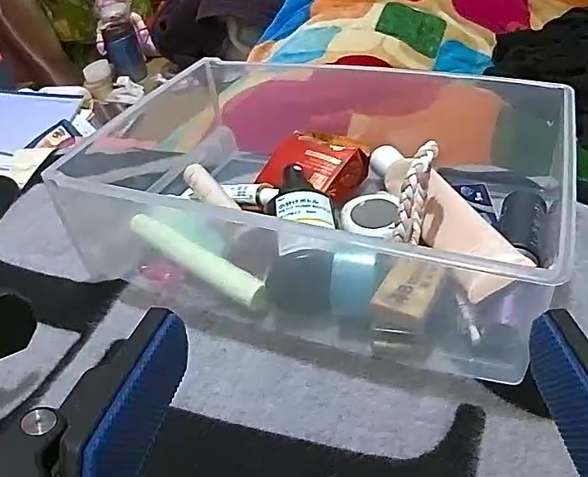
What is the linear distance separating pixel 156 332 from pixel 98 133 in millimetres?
219

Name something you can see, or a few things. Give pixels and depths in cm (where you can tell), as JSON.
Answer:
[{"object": "pale green tube", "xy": [199, 261], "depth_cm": 24.0}, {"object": "clear plastic bin", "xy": [91, 216]}, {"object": "dark bottle", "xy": [295, 199], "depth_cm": 25.6}, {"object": "red box", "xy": [324, 158], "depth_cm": 31.5}, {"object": "braided cord", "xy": [417, 191]}, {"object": "round compact", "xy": [371, 213], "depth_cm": 26.9}]

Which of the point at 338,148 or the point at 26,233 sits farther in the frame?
the point at 26,233

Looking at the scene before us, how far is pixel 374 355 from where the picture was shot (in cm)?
22.7

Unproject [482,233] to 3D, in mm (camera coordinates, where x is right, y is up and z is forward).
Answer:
(91, 1, 236)

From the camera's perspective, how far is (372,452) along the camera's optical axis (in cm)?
19.2

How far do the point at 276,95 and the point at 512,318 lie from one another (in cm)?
23.5

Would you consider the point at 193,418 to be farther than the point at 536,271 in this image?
Yes

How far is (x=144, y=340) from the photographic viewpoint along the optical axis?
97 mm

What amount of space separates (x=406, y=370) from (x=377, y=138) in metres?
0.17

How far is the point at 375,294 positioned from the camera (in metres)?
0.20

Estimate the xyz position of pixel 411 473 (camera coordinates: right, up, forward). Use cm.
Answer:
(4.3, -9.3, 18.2)

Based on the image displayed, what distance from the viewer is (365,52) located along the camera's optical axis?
0.66 metres

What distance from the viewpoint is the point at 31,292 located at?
29.9 cm

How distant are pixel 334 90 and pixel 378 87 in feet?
0.10

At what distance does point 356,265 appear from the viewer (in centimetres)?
19.2

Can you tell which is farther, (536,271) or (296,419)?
(296,419)

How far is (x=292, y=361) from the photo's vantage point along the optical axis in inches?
9.25
